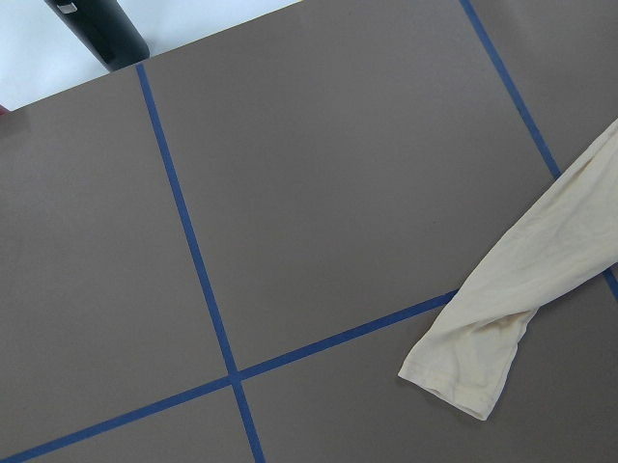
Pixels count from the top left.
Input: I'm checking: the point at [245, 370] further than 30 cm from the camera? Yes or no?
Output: yes
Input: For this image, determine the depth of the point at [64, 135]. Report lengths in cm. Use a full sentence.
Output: Looking through the camera, the point at [64, 135] is about 54.5 cm away.
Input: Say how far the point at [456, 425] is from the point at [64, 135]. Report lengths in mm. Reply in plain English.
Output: Straight-line distance, the point at [456, 425] to the point at [64, 135]: 550 mm.
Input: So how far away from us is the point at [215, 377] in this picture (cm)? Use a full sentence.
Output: The camera sees the point at [215, 377] at a depth of 47.1 cm.
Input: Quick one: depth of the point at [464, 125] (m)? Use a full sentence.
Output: The camera is separated from the point at [464, 125] by 0.508 m.
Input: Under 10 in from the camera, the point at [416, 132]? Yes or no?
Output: no
